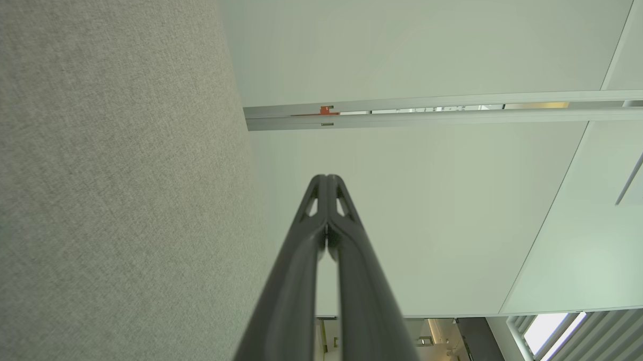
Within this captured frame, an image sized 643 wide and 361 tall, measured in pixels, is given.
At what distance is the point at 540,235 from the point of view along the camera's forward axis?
90.0cm

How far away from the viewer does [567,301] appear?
107.4 centimetres

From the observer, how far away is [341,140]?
75.1 centimetres

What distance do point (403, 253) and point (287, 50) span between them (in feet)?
2.569

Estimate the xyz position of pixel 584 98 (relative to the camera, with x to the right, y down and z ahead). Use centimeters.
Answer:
(68.7, -21.4, 64.3)

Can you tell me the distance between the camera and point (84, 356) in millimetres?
146

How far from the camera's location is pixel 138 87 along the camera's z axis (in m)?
0.184

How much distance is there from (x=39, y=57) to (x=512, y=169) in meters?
0.955

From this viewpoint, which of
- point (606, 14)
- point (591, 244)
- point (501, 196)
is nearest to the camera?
point (606, 14)

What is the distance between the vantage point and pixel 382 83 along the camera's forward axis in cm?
65.7

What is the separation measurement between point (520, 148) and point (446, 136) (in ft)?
0.709

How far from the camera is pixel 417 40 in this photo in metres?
0.596

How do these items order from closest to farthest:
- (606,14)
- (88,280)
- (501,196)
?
(88,280)
(606,14)
(501,196)

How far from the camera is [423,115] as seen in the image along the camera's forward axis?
27.33 inches

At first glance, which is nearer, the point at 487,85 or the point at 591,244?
the point at 487,85

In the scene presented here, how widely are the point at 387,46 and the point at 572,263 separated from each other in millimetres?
1074

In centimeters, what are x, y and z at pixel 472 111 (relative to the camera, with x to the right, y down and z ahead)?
(40.5, -18.4, 68.2)

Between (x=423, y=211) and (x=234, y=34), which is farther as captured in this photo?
(x=423, y=211)

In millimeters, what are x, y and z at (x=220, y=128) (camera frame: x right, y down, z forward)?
(-123, -64, 314)

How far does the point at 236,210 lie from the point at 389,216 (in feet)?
2.077

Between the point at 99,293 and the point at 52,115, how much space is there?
0.352 feet

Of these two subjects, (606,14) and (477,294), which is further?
(477,294)

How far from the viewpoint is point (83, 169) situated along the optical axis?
0.144 meters
